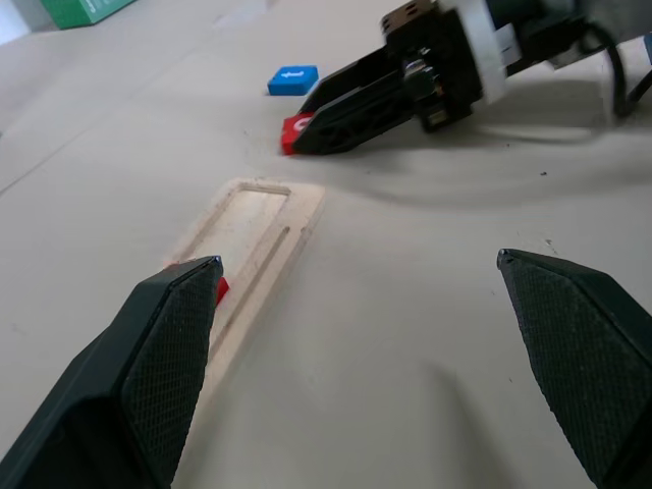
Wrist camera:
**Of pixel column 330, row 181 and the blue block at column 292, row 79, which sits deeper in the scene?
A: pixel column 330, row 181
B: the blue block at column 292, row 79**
B

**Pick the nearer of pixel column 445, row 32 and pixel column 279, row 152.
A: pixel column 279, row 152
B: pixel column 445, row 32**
B

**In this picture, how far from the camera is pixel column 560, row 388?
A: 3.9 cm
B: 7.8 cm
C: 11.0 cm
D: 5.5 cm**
B

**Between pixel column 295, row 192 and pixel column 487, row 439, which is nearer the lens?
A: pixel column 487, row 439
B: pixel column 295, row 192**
A

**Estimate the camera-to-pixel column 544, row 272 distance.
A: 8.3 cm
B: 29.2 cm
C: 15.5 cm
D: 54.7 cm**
A

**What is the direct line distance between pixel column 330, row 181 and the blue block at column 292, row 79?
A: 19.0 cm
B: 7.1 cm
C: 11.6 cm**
C

